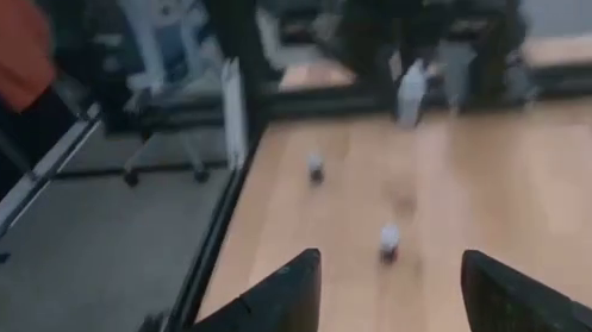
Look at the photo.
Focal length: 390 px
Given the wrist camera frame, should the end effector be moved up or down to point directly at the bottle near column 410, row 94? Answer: up
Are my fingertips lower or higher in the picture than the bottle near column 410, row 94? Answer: lower
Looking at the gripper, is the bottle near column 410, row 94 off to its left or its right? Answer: right
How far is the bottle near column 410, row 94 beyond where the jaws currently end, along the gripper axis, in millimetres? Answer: around 202 mm
